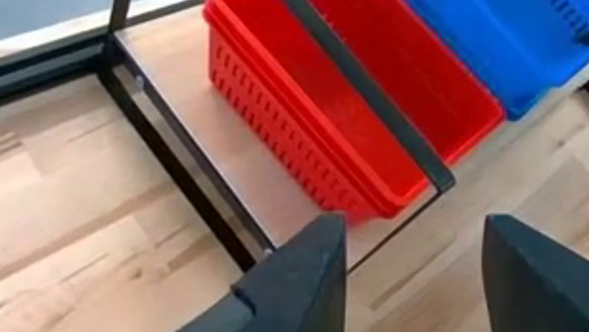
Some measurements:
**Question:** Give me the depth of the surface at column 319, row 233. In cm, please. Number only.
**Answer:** 9.6

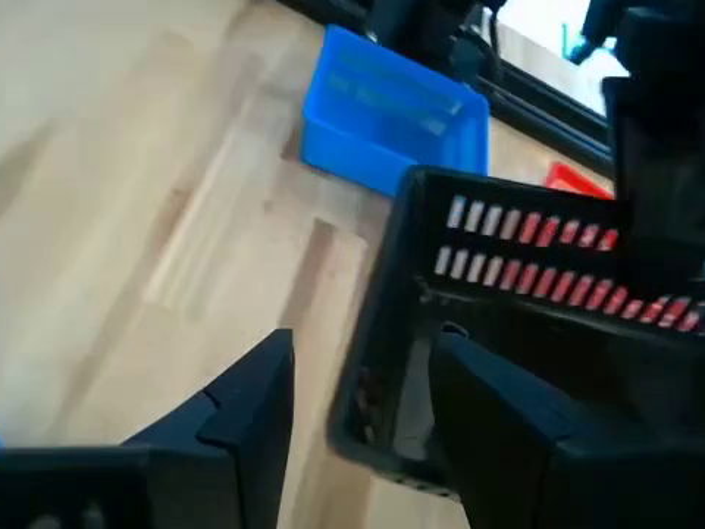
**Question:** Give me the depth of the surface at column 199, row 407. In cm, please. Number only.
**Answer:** 6.6

